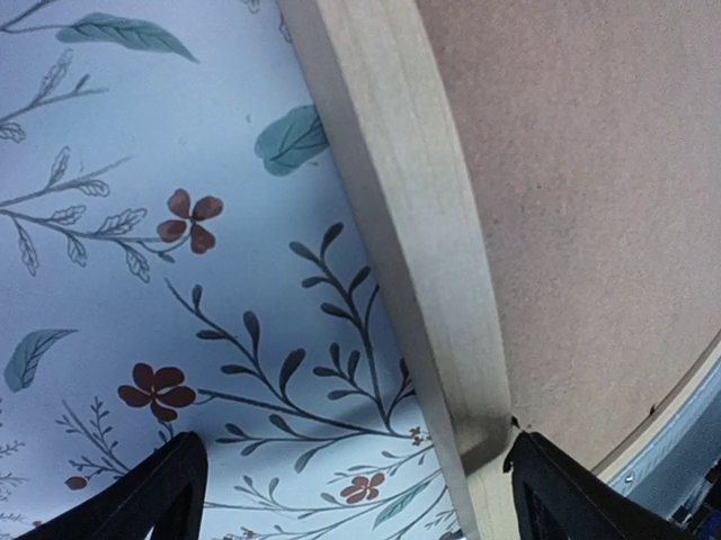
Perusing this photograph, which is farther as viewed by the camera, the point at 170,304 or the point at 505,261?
the point at 505,261

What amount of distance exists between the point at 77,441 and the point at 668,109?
24.6cm

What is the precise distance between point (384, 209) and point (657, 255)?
140 millimetres

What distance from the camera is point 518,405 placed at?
4.80 inches

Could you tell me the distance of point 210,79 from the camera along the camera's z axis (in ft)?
0.239

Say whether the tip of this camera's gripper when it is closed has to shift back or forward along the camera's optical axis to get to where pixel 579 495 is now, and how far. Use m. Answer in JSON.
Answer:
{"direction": "back", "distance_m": 0.034}

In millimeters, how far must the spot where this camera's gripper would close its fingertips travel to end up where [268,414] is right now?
27

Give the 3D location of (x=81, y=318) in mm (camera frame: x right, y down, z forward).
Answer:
(-67, 13, 76)

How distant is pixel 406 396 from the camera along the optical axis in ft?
0.369

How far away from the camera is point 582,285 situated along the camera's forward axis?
11.8 cm

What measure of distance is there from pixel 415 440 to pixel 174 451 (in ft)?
0.253

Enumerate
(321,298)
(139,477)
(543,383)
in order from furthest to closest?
1. (543,383)
2. (321,298)
3. (139,477)

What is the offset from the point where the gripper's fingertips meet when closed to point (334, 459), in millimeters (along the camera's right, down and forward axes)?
(-8, 10, 17)

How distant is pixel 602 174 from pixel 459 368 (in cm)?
8.4

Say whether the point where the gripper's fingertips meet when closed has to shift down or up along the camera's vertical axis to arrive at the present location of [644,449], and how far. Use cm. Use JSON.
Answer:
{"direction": "down", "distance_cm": 8.3}

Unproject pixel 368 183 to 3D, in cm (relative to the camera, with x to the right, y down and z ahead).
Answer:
(0.2, -1.6, 7.4)

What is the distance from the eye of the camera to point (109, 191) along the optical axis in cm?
7.2

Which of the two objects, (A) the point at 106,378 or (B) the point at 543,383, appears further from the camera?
(B) the point at 543,383

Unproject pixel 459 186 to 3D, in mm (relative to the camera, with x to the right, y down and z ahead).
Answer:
(20, -16, 73)

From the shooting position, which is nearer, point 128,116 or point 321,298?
point 128,116

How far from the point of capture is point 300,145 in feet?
0.273

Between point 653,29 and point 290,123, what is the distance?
0.513 feet

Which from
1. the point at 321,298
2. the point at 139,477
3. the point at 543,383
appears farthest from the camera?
the point at 543,383

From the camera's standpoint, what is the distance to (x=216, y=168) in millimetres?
79

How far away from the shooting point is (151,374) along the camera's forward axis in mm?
86

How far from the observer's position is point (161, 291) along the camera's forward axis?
0.268 feet
